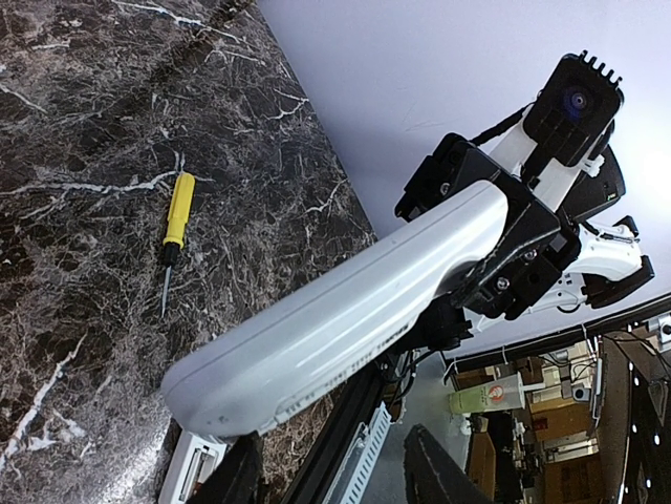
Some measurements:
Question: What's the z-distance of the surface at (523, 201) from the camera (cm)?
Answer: 15.4

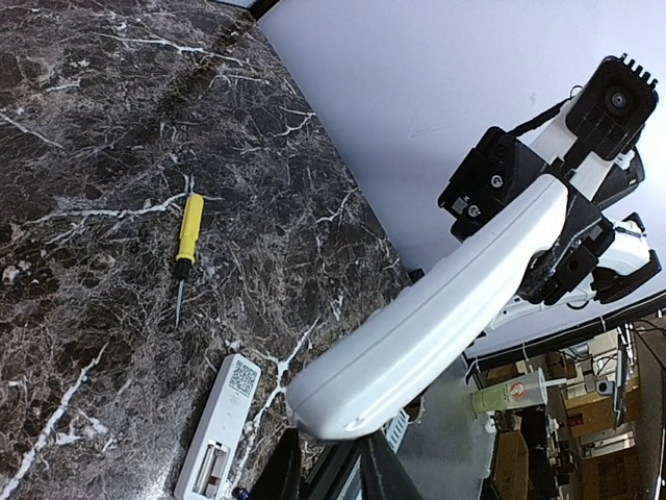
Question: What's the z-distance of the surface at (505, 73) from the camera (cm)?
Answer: 56.0

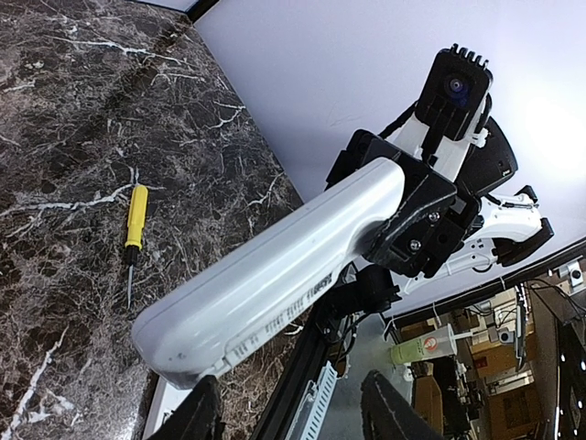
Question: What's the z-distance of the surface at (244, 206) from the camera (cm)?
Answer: 52.2

